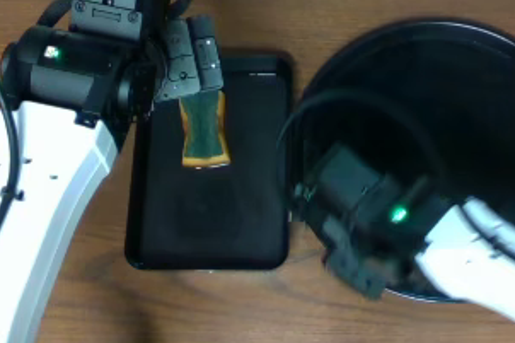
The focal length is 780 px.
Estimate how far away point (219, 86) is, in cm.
69.2
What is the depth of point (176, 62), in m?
0.667
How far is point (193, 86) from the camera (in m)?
0.672
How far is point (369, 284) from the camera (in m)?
0.773
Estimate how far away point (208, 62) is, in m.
0.688
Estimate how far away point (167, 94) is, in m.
0.673
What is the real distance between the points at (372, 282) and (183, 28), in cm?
31.2
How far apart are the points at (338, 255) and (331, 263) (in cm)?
1.1
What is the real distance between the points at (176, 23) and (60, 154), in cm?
22.9
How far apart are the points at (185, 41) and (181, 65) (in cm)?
2.1
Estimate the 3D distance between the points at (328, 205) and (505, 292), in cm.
20.5
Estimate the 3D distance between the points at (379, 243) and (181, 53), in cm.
23.1
